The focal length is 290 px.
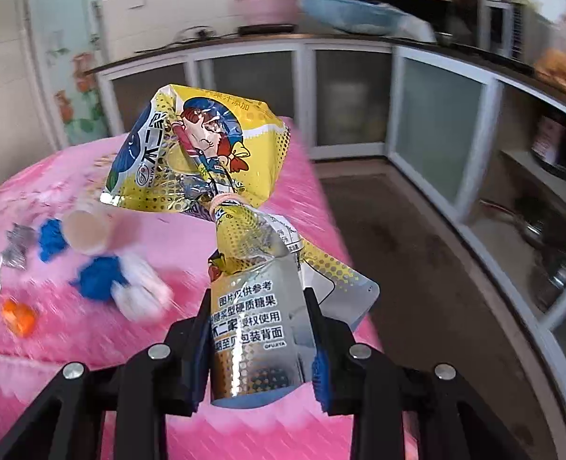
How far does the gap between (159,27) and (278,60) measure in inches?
33.82

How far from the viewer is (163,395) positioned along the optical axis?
0.065 meters

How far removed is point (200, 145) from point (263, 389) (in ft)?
0.381

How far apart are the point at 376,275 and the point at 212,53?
3.549ft

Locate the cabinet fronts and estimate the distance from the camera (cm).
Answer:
(440, 123), 97.0 cm

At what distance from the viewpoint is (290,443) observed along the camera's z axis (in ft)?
0.592

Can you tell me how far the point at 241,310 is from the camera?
94mm

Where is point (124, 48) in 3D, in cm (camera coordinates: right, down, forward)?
(-93.7, -110.0, 131.0)

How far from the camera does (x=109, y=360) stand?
220 mm

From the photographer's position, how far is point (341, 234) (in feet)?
3.850

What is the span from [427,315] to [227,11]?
1.797 m

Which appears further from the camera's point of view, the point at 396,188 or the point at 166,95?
the point at 396,188

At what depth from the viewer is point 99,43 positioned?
1.689 m

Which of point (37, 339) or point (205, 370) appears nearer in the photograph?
point (205, 370)

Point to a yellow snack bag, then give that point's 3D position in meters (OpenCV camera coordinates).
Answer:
(208, 156), at (-0.037, -0.037, 0.141)

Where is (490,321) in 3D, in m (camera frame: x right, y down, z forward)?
(0.732, 0.321, 0.795)

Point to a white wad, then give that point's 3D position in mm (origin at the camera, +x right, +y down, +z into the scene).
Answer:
(140, 291), at (-134, 59, 249)

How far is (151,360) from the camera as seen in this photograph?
0.072 m

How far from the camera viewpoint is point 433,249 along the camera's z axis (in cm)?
108.7

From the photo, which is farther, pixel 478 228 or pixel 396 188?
pixel 396 188
